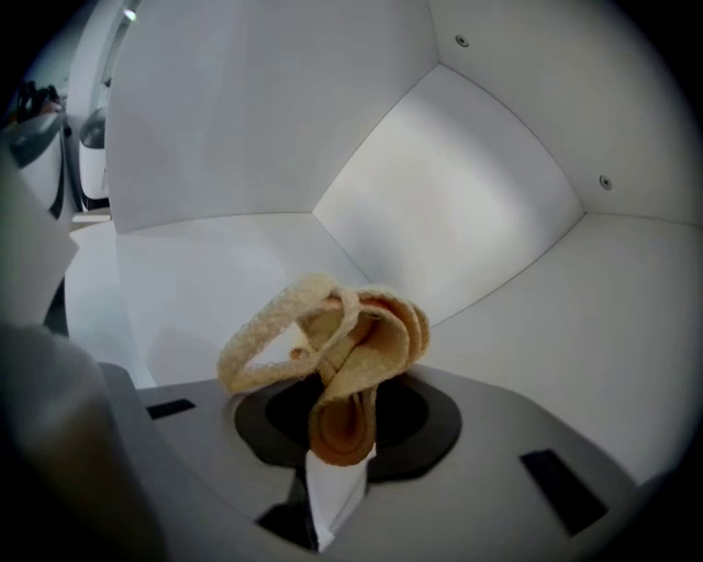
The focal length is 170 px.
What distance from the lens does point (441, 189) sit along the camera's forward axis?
164 millimetres

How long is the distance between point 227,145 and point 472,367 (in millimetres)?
262

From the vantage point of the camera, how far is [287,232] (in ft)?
0.641

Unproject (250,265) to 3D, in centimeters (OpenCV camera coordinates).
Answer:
(-9.3, -1.1, 14.1)

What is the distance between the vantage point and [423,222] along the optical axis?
186 mm

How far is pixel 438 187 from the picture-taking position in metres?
0.164

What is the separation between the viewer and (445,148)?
14.5cm

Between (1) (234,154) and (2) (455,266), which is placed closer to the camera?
(1) (234,154)

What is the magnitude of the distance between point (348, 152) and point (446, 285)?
21.5cm

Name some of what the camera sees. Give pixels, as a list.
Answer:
- bunched yellow cloth [352,335]

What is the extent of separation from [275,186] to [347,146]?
4.08 inches

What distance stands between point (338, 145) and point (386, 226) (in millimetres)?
117

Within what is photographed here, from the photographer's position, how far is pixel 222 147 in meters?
0.088

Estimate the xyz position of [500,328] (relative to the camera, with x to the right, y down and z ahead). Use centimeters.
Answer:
(13.4, 4.7, 11.5)

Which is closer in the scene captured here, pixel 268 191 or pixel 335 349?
pixel 335 349

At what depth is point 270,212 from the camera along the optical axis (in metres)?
0.191

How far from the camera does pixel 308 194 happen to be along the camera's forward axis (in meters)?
0.214
